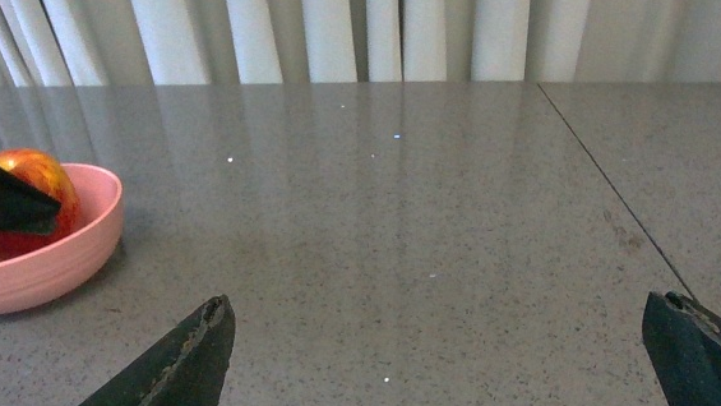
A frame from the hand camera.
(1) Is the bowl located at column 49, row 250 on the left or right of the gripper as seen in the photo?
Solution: left
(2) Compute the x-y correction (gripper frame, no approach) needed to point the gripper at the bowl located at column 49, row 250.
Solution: left by 20.2 centimetres, then down by 10.6 centimetres
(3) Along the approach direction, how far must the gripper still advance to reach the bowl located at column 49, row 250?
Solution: 16.0 centimetres
